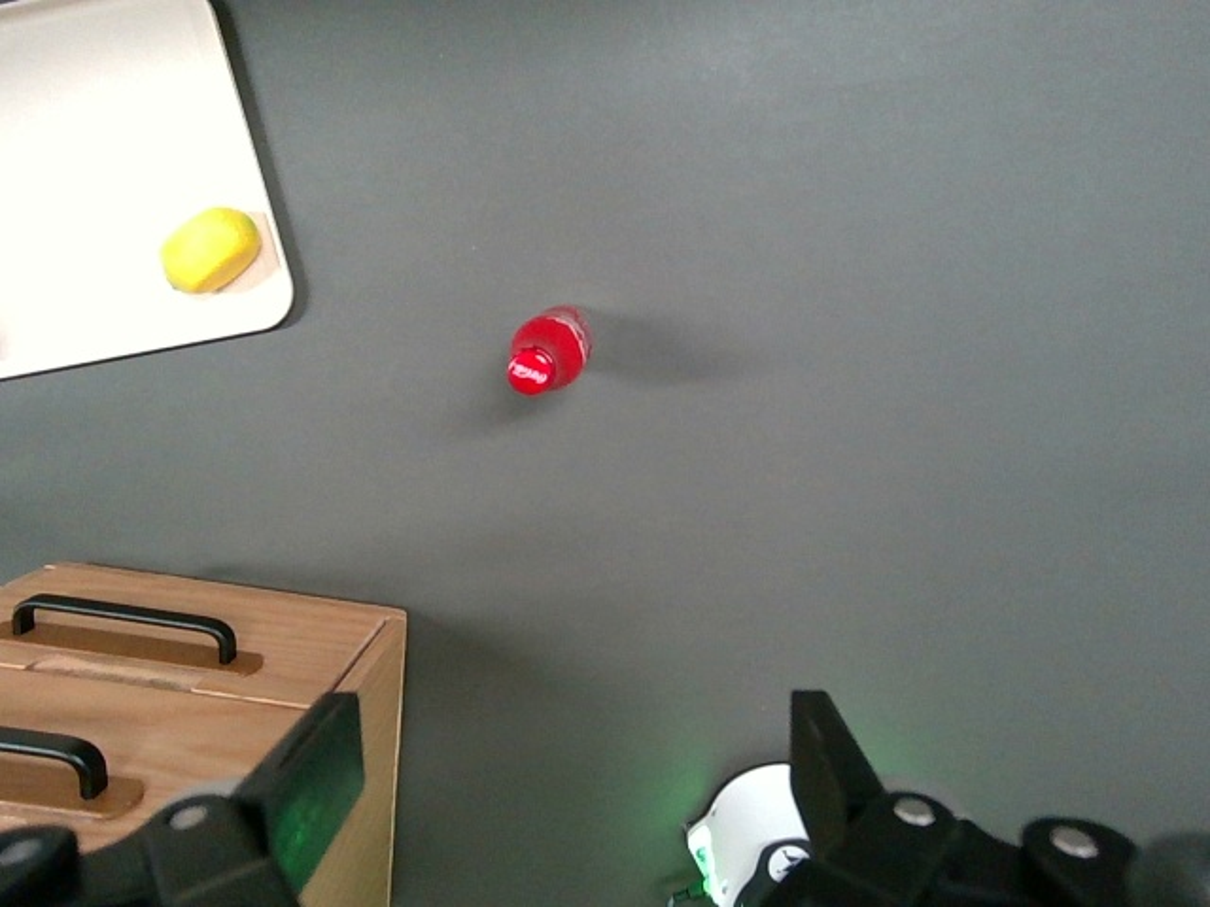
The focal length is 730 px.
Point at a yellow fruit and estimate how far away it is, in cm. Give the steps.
Location: (212, 252)
Opposite edges: (173, 287), (247, 213)
Size in pixels = √((247 - 173)² + (287 - 213)²) = 105 px
Physical size ≈ 8.1 cm
Depth = focal length × physical size / size in pixels = 730 × 8.1 / 105 = 56.3 cm
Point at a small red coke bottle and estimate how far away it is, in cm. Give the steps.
Location: (549, 350)
Opposite edges: (531, 320), (564, 386)
Size in pixels = √((564 - 531)² + (386 - 320)²) = 74 px
Physical size ≈ 5.2 cm
Depth = focal length × physical size / size in pixels = 730 × 5.2 / 74 = 51.3 cm
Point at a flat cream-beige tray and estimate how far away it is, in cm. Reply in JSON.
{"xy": [112, 227], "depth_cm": 58.1}
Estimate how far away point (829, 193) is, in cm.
57.0
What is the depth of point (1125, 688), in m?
0.683
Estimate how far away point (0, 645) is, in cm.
53.4
